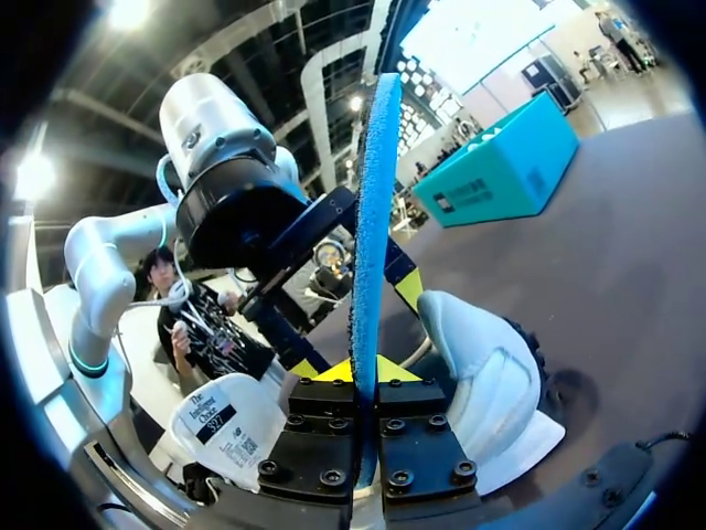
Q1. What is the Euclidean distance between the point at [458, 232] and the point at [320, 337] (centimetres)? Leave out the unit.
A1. 50.0

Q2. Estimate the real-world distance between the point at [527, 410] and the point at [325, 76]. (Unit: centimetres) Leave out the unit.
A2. 643.8

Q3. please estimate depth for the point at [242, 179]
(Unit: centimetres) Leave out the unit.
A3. 9.9

